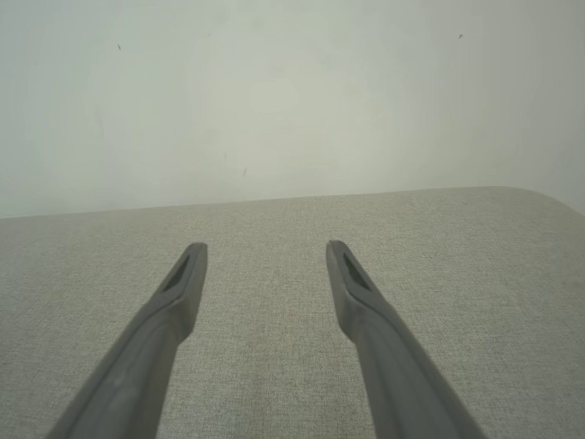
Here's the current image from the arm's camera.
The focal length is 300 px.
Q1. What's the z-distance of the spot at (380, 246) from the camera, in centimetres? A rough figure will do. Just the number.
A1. 31

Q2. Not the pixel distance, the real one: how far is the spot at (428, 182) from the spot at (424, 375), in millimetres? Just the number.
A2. 590

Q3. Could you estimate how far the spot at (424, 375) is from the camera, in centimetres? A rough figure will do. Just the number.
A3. 6

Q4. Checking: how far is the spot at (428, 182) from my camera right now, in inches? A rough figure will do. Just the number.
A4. 23

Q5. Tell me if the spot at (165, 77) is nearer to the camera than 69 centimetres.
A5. Yep.

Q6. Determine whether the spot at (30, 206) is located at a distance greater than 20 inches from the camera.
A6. Yep.

